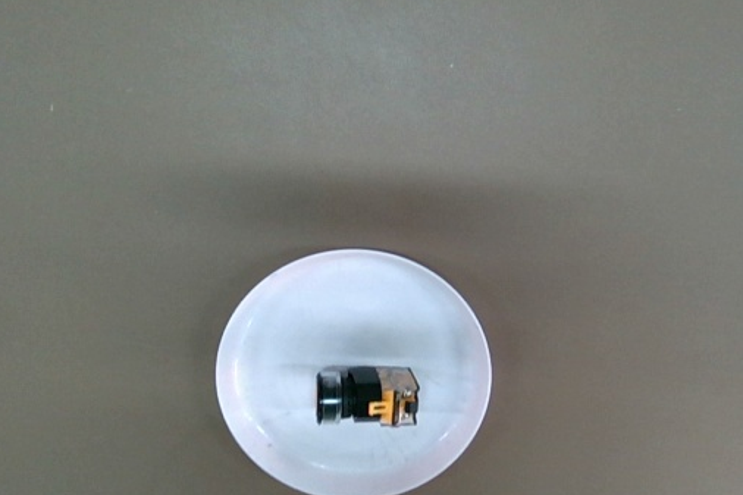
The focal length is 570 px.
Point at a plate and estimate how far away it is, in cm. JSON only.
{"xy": [341, 306], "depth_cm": 38.4}
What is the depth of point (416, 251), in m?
0.378
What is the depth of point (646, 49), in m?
0.348
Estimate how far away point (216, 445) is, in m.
0.413
